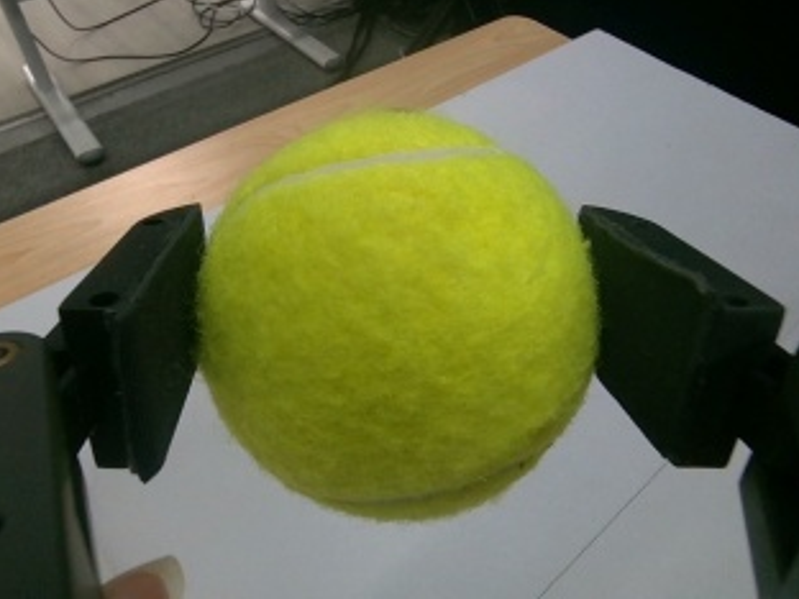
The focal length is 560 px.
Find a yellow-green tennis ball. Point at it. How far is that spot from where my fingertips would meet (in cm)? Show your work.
Where the fingertips would meet: at (377, 267), depth ≈ 10.8 cm
Yellow-green tennis ball: at (398, 311), depth ≈ 6.0 cm
Ahead = object depth - fingertip depth = 6.0 - 10.8 = -4.8 cm
Right of the fingertips ≈ 0.0 cm
Down from the fingertips ≈ 0.7 cm
Total distance = sqrt(ahead^2 + right^2 + down^2) = sqrt((-4.8)^2 + 0.0^2 + 0.7^2) = 4.9 cm
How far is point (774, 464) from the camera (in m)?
0.070
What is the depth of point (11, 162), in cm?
143.0
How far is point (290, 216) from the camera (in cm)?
6.5
